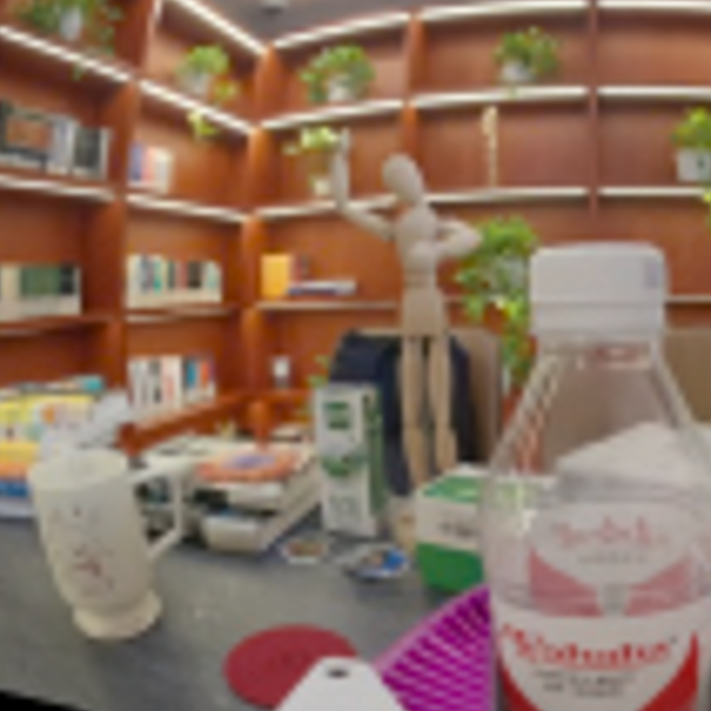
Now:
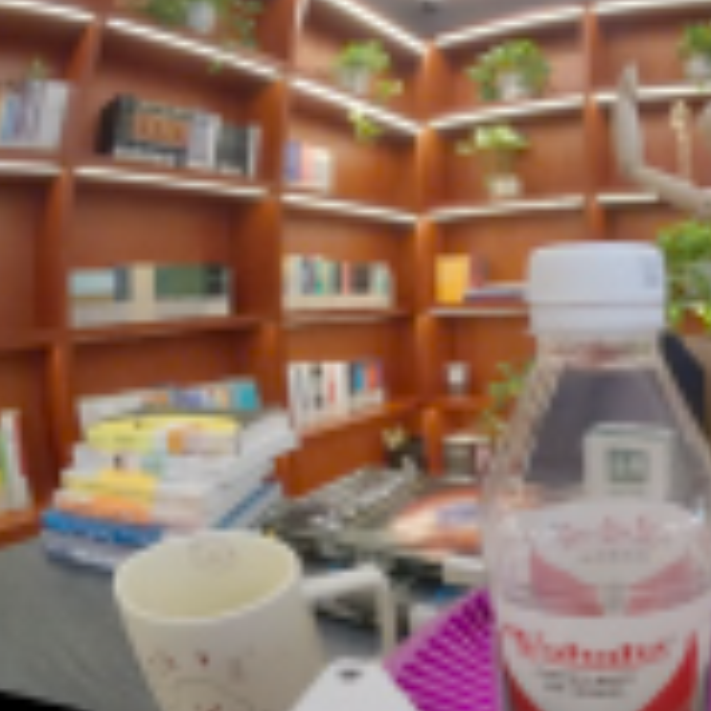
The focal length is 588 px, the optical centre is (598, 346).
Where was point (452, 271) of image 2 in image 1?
[276, 268]
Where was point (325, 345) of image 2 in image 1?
[162, 340]
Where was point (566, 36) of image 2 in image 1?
[391, 42]
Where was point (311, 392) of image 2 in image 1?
[151, 386]
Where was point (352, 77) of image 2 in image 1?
[195, 79]
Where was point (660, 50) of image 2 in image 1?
[479, 56]
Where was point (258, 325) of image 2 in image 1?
[104, 322]
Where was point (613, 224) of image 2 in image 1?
hidden
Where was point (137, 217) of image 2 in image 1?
[5, 220]
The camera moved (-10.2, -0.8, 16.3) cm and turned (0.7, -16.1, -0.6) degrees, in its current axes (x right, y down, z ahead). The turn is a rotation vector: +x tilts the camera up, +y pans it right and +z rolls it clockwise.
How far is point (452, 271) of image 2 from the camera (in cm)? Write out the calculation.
Same point in image 1: (276, 268)
Lens distortion: too large to triangulate
Depth ~ 247.7 cm
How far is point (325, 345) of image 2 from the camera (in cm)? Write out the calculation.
Same point in image 1: (162, 340)
Lens distortion: too large to triangulate
Depth ~ 218.6 cm
